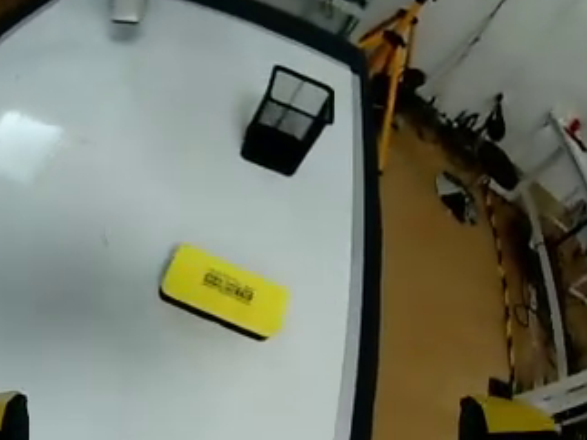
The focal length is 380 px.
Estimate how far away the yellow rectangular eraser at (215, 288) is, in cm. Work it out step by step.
True span ≈ 11.2 cm
Edge pixels: (167, 268), (284, 318)
Span in the image = sqrt((284 - 167)^2 + (318 - 268)^2) = 127 px
Depth = focal length * true span / span in the image = 380 * 11.2 / 127 = 33.5 cm
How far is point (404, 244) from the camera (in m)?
1.645
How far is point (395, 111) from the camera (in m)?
2.265
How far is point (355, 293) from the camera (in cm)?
40.8
